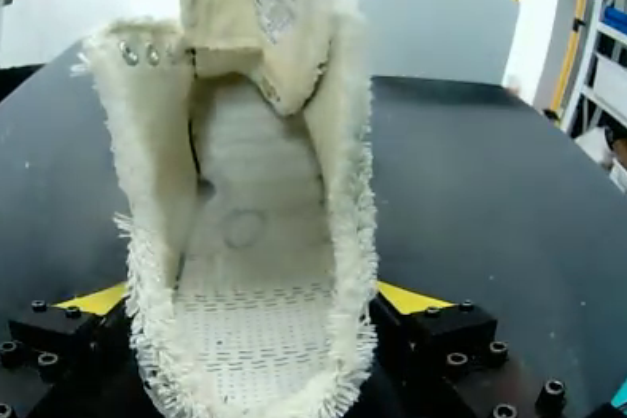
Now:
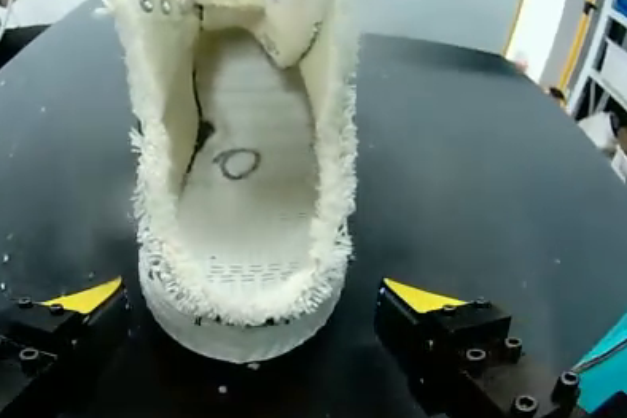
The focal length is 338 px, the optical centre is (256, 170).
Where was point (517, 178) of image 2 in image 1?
[535, 218]
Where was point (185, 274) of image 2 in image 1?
[186, 389]
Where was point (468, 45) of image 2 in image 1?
[468, 78]
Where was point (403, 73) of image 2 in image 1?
[408, 114]
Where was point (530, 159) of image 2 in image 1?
[545, 194]
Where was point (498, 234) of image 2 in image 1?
[523, 283]
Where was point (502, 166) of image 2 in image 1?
[518, 206]
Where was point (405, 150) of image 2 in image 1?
[419, 201]
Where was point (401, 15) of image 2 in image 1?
[401, 51]
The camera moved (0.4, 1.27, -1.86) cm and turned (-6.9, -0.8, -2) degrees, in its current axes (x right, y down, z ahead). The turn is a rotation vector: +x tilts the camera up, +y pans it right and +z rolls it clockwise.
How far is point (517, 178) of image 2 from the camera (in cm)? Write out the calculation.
Match in image 1: (535, 218)
Lens distortion: too large to triangulate
Depth by eye ~ 18.9 cm
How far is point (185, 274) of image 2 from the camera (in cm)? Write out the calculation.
Match in image 1: (186, 389)
Lens distortion: too large to triangulate
Depth by eye ~ 8.3 cm
